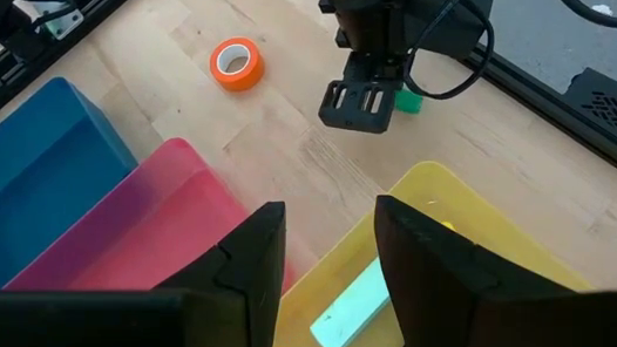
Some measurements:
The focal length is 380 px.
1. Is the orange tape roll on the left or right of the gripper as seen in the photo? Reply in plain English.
Left, judging by the image.
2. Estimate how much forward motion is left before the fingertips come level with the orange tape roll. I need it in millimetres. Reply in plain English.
Roughly 346mm ahead of the tips.
